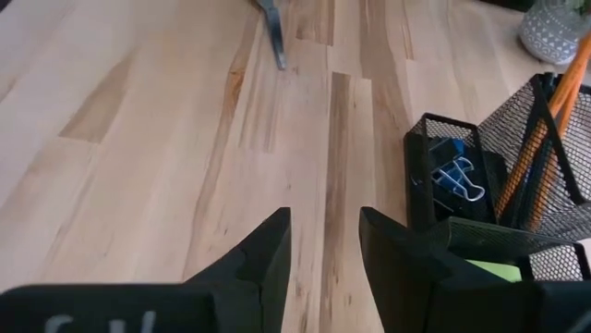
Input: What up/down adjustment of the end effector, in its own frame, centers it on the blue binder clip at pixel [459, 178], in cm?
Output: 3.8 cm down
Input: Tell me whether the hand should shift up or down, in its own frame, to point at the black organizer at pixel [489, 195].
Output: Down
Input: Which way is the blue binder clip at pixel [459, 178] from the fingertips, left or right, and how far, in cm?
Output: 11.8 cm to the right
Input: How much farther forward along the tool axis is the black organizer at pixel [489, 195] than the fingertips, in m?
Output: Around 0.116 m
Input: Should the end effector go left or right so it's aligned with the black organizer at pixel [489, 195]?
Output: Right
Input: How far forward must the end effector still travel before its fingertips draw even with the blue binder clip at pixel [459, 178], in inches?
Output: Around 5.1 in
